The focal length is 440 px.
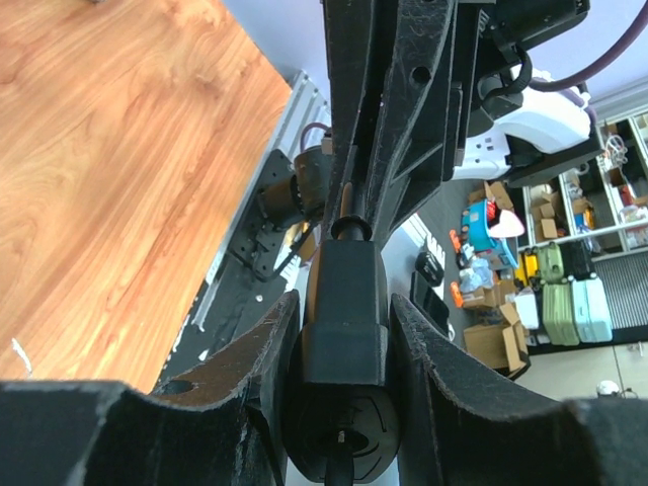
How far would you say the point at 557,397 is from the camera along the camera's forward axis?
3608 mm

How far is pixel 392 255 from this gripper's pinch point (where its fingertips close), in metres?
0.74

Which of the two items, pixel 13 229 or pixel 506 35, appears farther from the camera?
pixel 13 229

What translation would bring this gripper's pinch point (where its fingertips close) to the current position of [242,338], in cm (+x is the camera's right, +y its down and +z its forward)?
(-2.6, 0.3, -4.8)

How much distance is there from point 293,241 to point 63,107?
321 millimetres

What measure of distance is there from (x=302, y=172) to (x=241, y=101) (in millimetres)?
179

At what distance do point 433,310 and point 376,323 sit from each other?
82.8 cm

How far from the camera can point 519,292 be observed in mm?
3808

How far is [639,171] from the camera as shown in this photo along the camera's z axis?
4.03 metres

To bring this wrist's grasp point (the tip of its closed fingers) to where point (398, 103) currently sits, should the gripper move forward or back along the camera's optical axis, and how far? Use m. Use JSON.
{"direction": "forward", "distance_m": 0.030}

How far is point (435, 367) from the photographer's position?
8.3cm

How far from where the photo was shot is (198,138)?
1.803 feet

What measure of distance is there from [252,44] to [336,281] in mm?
667

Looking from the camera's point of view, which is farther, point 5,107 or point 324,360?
point 5,107

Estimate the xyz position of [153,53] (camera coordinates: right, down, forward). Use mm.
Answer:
(-200, -224, 527)

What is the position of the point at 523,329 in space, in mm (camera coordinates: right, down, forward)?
(1679, 726, 3559)

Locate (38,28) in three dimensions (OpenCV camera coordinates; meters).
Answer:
(-0.268, -0.202, 0.426)

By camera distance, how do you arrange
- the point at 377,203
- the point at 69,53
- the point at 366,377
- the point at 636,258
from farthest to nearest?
the point at 636,258 > the point at 69,53 > the point at 377,203 > the point at 366,377

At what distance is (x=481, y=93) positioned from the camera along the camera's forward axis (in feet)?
1.01

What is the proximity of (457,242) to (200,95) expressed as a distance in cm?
339.9

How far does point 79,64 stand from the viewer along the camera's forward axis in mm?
449

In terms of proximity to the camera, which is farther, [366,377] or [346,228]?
[346,228]

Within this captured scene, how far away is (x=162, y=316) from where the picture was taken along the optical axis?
0.45 meters

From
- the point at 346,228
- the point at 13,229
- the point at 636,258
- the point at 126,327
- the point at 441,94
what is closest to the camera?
the point at 346,228

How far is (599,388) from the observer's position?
3.43 m

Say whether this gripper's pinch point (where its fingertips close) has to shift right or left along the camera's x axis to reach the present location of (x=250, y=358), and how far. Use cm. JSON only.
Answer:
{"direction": "left", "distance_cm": 2.2}

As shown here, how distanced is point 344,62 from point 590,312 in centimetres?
404.8
